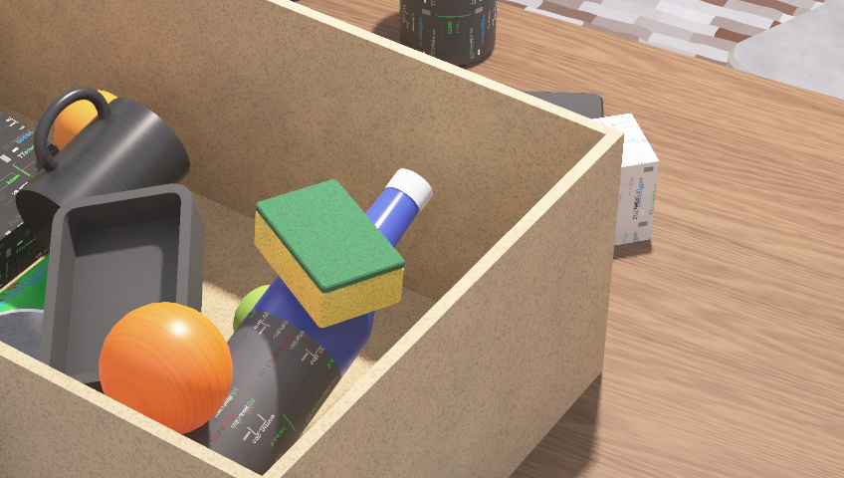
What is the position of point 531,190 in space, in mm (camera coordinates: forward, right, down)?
(1470, 78, -34)

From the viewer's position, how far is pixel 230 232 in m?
1.66

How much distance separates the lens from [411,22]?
1.82m

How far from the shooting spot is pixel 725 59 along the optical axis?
325.2 cm

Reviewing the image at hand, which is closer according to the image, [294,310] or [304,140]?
[294,310]

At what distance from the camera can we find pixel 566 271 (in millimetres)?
1407

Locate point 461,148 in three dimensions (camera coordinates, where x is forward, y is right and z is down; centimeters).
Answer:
(148.8, 2.8, -6.4)

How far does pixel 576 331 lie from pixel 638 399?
9.0 centimetres

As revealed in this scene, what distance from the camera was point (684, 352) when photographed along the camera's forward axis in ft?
5.12

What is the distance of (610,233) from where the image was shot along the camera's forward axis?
4.760 feet

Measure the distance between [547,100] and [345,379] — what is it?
380mm

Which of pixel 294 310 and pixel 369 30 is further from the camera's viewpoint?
pixel 369 30

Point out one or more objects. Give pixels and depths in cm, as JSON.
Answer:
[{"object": "sponge", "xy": [328, 253], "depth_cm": 134.3}]

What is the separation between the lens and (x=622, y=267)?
5.359 ft

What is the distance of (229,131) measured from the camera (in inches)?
64.04

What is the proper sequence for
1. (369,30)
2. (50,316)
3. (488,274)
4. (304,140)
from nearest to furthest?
(488,274) < (50,316) < (304,140) < (369,30)

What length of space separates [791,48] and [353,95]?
3.513 feet

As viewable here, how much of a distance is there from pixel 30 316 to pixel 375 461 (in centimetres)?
33.2
